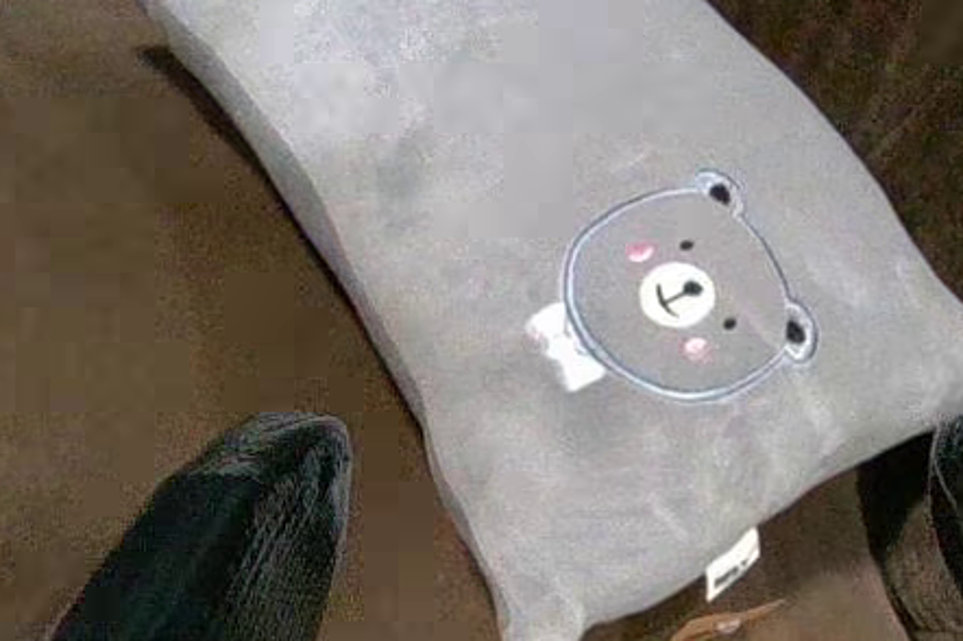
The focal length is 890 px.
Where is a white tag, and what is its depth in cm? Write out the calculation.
Pixel: (744, 552)
Opposite edges: (706, 587), (758, 540)
Apparent size = sqrt((758 - 706)**2 + (587 - 540)**2) = 70 px
True size ~ 2.2 cm
Depth = focal length * true size / apparent size = 890 * 2.2 / 70 = 28.0 cm
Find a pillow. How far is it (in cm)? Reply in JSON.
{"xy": [652, 310], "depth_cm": 26.2}
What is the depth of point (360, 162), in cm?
30.6
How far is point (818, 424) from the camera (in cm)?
27.6
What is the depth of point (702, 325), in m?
0.263
